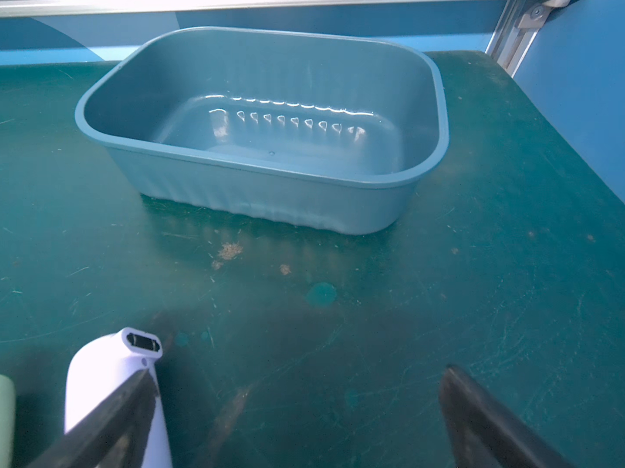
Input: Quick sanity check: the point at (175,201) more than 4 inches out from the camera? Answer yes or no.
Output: yes
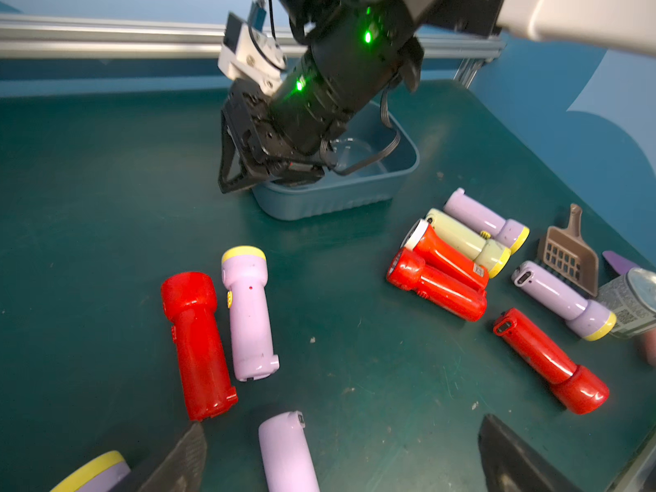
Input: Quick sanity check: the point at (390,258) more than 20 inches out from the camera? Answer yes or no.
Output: no
